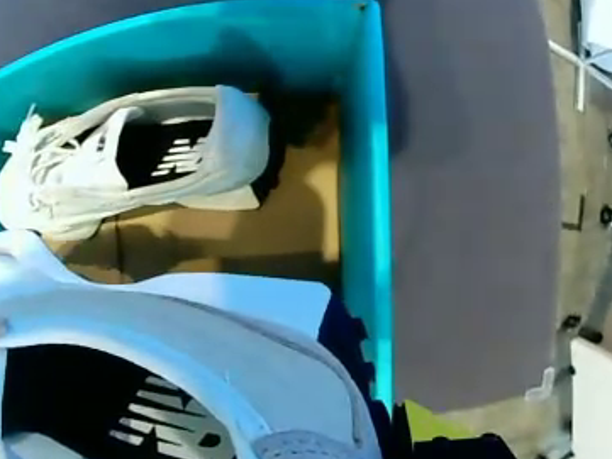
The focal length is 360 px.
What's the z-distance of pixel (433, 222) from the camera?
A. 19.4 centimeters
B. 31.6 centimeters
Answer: B
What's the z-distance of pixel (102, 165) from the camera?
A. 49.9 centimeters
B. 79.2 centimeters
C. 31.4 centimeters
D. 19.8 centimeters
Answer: D
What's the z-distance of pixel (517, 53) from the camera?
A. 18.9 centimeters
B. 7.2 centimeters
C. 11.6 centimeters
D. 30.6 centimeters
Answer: D
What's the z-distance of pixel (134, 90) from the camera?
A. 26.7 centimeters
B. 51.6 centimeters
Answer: A
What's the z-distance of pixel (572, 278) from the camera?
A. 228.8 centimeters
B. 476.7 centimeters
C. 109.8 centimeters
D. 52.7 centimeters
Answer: C
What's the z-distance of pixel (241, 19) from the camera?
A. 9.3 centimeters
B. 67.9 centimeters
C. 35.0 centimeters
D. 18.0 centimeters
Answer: D
